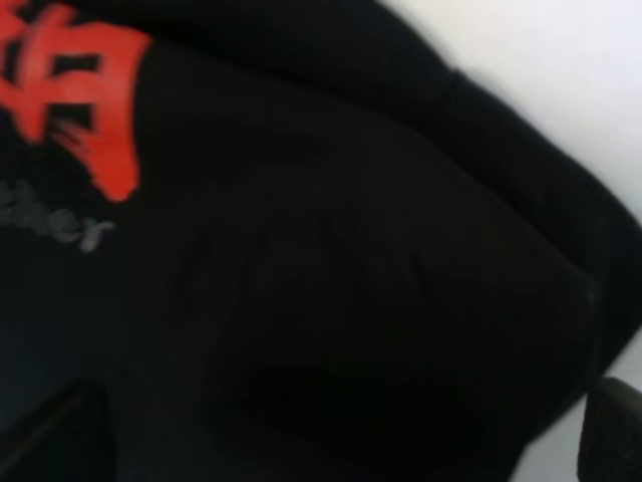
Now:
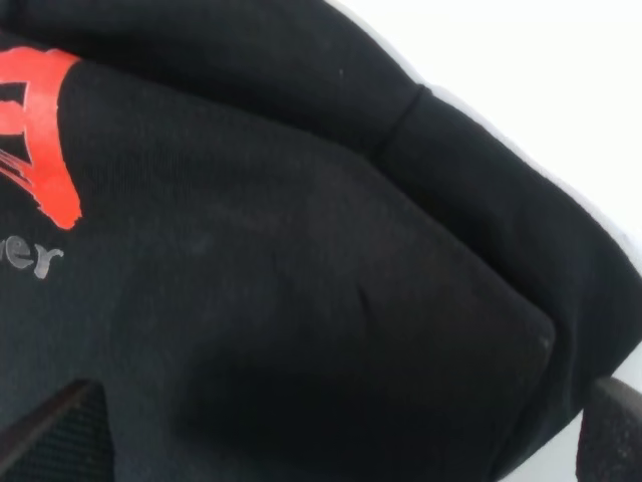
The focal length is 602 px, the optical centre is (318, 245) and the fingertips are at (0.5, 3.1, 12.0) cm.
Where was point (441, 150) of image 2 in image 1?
[475, 131]
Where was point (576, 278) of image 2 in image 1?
[599, 248]
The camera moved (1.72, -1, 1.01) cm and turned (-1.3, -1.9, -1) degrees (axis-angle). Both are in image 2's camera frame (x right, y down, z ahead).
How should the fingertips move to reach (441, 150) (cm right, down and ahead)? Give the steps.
Same point in image 1: (475, 131)
Lens distortion: small
With the camera's turn undone = (475, 131) rotated by (1.3, 1.9, 1) degrees = (499, 119)
Shift in x = 499 - 441 = 58 px
Pixels from centre = 499 - 318 = 181 px
Depth = (focal length * move right - pixels from centre * move ahead) / shift = (602 * 1.72 - 181 * 1.01) / 58 = (1035.44 - 182.81) / 58 = 852.63 / 58 = 14.7 cm
Right of the camera = (x - centre x) * depth / focal length = (441 - 318) * 14.7 / 602 = 3.0 cm
Down from the camera = (y - centre y) * depth / focal length = (150 - 245) * 14.7 / 602 = -2.3 cm
Offset = (right, down, depth) - fingertips = (3.0, -2.3, 14.7) - (0.5, 3.1, 12.0) = (2.5, -5.4, 2.7) cm
Would closing now pinch that exact spot? no
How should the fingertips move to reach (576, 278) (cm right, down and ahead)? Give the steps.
Same point in image 1: (599, 248)
Lens distortion: small
With the camera's turn undone = (599, 248) rotated by (1.3, 1.9, 1) degrees = (624, 239)
Shift in x = 624 - 576 = 48 px
Pixels from centre = 624 - 318 = 306 px
Depth = (focal length * move right - pixels from centre * move ahead) / shift = (602 * 1.72 - 306 * 1.01) / 48 = (1035.44 - 309.06) / 48 = 726.38 / 48 = 15.1 cm
Right of the camera = (x - centre x) * depth / focal length = (576 - 318) * 15.1 / 602 = 6.5 cm
Down from the camera = (y - centre y) * depth / focal length = (278 - 245) * 15.1 / 602 = 0.8 cm
Offset = (right, down, depth) - fingertips = (6.5, 0.8, 15.1) - (0.5, 3.1, 12.0) = (6.0, -2.3, 3.1) cm
Would closing now pinch that exact spot? no
